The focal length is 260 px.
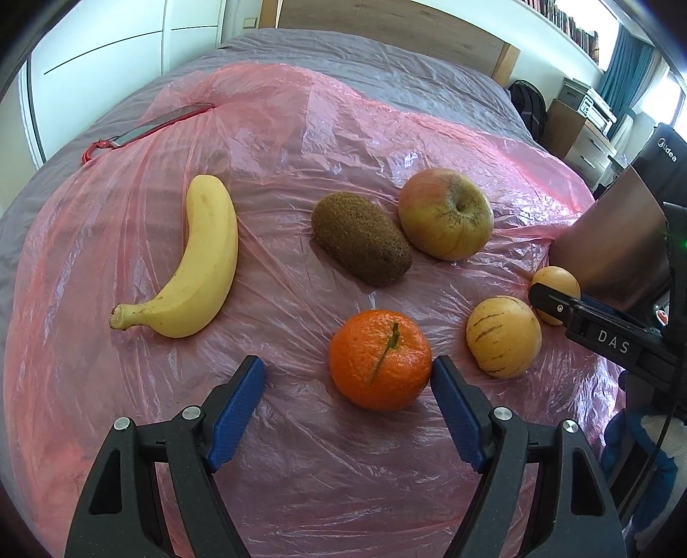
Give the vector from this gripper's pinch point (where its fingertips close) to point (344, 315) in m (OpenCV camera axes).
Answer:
(0.000, -0.021, 0.010)

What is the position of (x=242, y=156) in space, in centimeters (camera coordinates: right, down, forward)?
(-8.0, -10.6, 17.9)

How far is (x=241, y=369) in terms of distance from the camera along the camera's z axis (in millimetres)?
97

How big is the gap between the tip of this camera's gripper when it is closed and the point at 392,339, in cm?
3.5

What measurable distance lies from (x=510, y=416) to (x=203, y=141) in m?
0.280

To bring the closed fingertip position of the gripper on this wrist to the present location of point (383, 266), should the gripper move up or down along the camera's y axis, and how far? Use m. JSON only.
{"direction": "up", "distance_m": 0.048}

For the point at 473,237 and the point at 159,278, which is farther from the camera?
the point at 473,237

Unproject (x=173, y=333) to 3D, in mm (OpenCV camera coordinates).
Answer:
(-83, 21, 108)

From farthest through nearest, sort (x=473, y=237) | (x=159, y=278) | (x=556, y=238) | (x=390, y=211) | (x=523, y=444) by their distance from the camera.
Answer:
(x=556, y=238)
(x=390, y=211)
(x=473, y=237)
(x=159, y=278)
(x=523, y=444)

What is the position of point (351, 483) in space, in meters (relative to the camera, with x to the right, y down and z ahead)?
(0.003, 0.081, 0.089)

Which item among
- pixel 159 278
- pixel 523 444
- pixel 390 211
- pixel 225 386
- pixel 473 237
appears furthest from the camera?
pixel 390 211

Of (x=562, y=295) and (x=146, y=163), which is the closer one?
(x=562, y=295)

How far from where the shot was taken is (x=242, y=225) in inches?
6.27

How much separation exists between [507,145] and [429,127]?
0.487 ft

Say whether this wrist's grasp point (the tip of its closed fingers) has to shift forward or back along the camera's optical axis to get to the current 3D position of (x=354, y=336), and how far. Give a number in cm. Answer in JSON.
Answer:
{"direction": "back", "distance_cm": 2.4}

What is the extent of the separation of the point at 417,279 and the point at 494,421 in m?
0.113

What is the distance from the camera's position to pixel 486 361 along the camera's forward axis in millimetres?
133

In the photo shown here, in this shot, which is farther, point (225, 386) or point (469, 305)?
point (469, 305)

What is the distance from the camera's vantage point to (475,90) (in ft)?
2.789

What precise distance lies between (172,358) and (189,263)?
1.93 inches

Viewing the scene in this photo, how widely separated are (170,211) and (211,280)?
0.073m

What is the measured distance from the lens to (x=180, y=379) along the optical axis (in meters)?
0.099

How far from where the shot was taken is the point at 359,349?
0.338 ft

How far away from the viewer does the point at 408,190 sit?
170mm

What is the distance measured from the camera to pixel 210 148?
180 millimetres

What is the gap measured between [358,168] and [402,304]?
118 mm

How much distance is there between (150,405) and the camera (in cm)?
8.5
